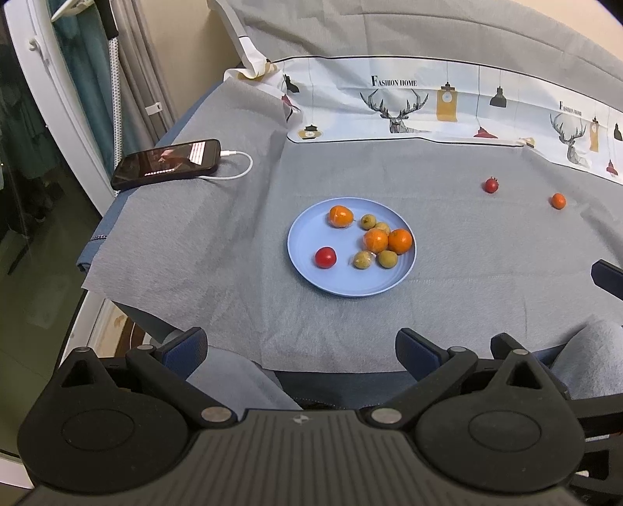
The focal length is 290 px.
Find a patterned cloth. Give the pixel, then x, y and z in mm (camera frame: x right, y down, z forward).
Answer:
[428,104], at (335, -419, 648)

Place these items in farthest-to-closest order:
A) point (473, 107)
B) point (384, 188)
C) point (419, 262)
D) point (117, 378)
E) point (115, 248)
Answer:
point (473, 107) > point (384, 188) > point (419, 262) > point (115, 248) > point (117, 378)

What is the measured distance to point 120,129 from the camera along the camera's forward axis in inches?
22.96

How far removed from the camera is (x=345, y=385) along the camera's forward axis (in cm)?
35.4

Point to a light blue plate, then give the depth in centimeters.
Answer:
[310, 276], 41.0 centimeters

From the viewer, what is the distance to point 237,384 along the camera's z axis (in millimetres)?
271

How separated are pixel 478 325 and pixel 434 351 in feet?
1.04

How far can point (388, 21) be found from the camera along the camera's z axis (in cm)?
51.0

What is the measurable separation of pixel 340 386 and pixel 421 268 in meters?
0.21

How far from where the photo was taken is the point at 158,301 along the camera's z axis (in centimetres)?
25.6

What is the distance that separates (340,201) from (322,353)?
0.26 meters

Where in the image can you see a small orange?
[558,201]

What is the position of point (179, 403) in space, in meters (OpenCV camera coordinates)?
(-0.032, 0.036, 0.063)

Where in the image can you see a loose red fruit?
(491,186)

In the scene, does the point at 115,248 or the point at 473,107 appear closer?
the point at 115,248

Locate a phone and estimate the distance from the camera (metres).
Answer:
(166, 163), 0.347 metres

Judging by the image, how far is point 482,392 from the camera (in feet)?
0.20

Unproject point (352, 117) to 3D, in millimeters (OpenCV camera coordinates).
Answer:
(129, -377, 691)

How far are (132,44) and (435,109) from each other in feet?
2.80

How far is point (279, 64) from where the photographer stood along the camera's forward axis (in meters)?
0.60

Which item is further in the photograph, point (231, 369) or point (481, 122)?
point (481, 122)

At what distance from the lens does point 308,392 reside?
1.198 ft

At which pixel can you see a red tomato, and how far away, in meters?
(325, 257), 0.410 meters
